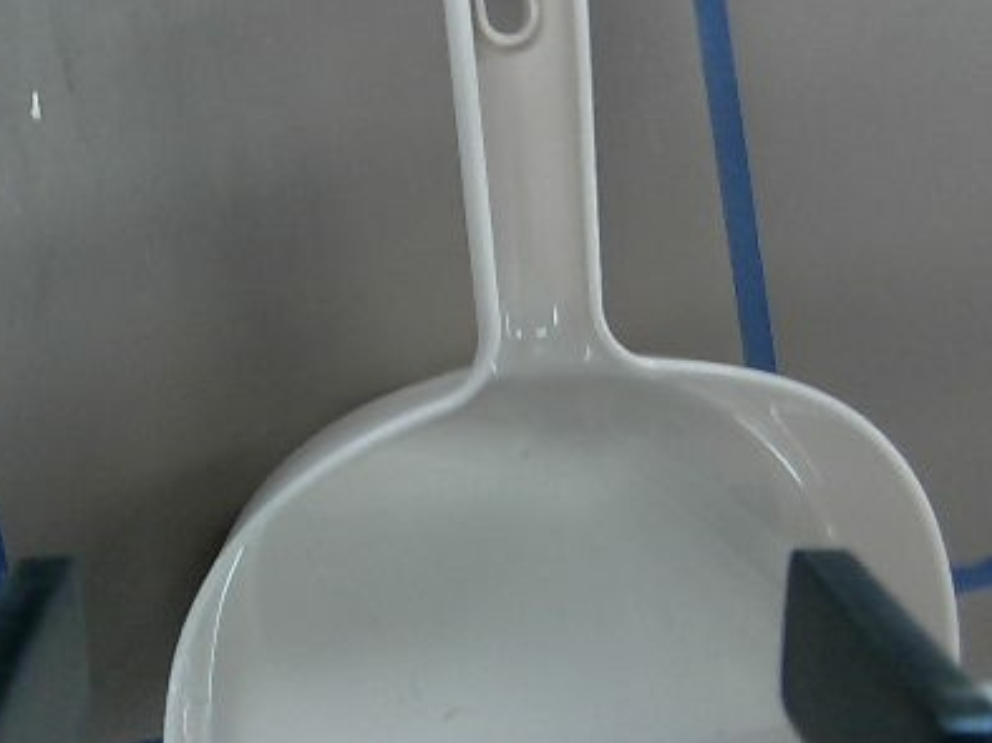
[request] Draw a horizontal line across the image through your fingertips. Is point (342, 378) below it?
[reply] no
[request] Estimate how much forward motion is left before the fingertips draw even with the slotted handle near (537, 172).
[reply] ~14.3 cm
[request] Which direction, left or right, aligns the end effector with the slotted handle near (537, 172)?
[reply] right
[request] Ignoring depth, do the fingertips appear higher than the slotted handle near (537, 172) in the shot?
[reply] no
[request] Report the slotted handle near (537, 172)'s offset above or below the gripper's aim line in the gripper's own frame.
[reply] up: 3.6 cm
